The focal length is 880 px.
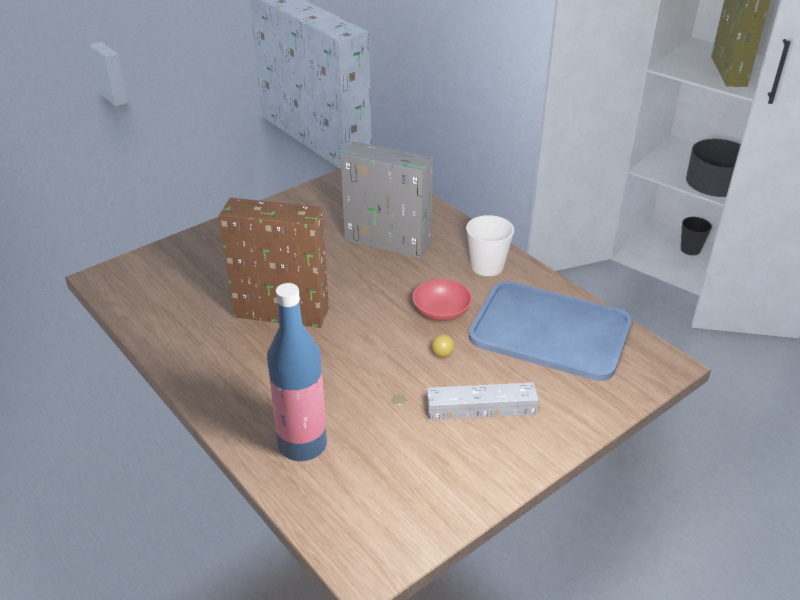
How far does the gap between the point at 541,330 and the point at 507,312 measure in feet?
0.25

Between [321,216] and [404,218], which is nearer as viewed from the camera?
[321,216]

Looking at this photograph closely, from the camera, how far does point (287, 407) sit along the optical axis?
4.147 feet

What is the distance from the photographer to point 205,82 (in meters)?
3.82

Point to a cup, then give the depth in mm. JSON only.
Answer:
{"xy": [489, 252], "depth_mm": 1652}

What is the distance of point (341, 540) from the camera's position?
122.3 centimetres

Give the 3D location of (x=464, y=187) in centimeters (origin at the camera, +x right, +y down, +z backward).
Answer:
(23.1, -40.3, -314.4)

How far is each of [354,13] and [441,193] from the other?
5.778 feet

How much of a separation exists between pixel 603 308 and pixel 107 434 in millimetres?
1308

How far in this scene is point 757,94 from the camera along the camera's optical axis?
208.3cm

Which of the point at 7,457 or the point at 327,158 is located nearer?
the point at 7,457

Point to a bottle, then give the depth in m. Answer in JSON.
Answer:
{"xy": [296, 382], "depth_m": 1.232}

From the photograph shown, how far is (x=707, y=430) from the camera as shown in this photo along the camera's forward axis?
222.9cm

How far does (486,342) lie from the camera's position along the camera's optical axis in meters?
1.53

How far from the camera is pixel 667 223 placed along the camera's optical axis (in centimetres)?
294.4

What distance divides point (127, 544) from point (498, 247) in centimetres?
106.8

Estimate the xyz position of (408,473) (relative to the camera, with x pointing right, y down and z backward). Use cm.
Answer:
(1.3, 26.0, -131.7)

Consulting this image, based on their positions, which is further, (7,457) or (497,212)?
(497,212)

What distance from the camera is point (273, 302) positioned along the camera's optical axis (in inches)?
61.40
